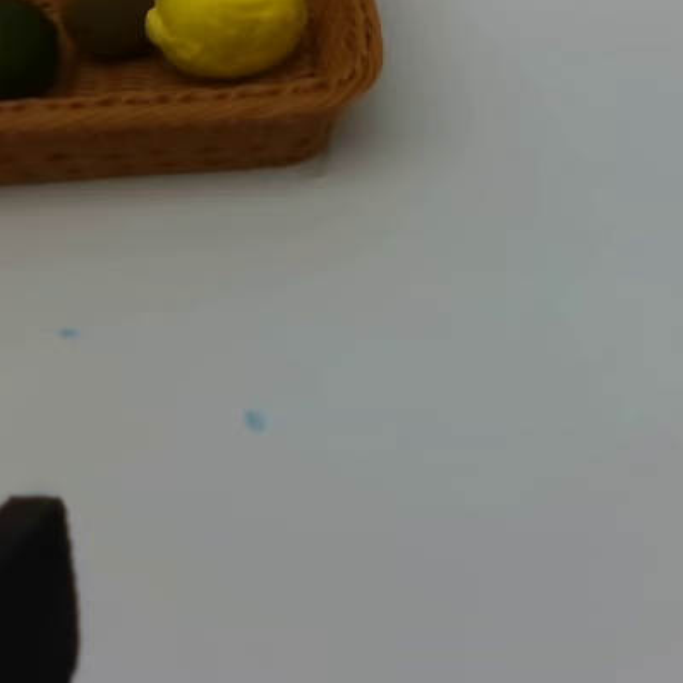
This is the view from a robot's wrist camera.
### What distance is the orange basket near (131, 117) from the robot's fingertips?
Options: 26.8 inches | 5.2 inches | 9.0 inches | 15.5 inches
15.5 inches

